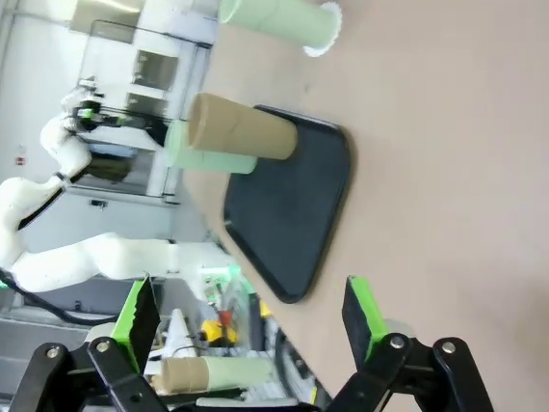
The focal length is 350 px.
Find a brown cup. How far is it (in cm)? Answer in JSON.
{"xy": [226, 126], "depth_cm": 47.6}
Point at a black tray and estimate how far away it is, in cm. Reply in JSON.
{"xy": [280, 206], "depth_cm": 55.4}
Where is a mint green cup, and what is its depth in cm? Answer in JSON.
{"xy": [256, 4], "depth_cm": 40.9}
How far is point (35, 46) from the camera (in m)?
3.31
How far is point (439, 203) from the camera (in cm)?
29.7
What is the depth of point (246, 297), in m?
0.93
